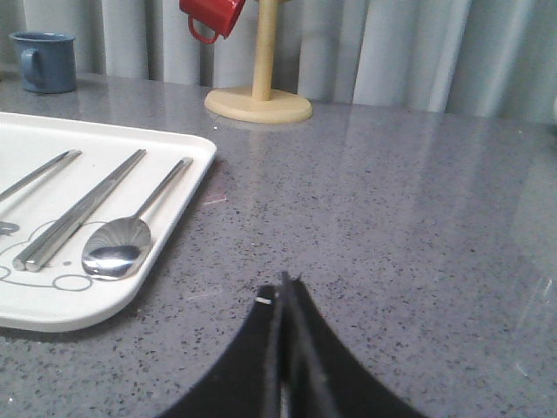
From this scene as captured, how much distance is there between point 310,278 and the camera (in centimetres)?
26.1

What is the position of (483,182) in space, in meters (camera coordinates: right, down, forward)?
(0.207, -0.016, 0.430)

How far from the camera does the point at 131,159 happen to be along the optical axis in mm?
392

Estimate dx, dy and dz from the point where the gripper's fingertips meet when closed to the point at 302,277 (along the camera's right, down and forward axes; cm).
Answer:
(1.3, 1.6, 14.5)

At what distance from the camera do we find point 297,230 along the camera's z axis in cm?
31.1

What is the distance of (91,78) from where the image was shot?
0.66m

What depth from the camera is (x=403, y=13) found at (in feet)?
2.03

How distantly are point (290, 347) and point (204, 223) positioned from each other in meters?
0.23

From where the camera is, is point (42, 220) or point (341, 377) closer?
point (341, 377)

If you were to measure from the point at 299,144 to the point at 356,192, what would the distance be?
0.413 feet

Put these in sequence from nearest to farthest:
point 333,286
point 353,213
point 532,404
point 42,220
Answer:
point 532,404 → point 333,286 → point 42,220 → point 353,213

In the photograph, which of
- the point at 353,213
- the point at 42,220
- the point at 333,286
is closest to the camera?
the point at 333,286

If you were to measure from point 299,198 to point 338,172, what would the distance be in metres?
0.08

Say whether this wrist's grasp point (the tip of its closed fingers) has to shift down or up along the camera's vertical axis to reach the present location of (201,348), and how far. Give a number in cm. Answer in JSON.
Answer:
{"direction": "down", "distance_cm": 3.9}

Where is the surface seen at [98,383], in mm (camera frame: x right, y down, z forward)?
(-75, 78, 183)

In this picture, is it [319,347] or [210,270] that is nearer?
[319,347]

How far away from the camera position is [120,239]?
263 mm

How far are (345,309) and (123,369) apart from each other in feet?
0.39

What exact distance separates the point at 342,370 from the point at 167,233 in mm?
211

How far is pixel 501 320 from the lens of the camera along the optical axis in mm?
244

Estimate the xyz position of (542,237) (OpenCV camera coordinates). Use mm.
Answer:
(208, 30, 336)

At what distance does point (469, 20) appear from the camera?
25.03 inches

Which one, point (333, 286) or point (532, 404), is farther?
point (333, 286)

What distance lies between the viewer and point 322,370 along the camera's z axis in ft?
0.24

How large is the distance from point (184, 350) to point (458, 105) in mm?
632

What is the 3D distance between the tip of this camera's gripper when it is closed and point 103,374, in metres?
0.11

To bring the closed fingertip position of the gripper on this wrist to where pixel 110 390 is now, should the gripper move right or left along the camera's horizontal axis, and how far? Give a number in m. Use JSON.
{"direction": "left", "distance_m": 0.072}
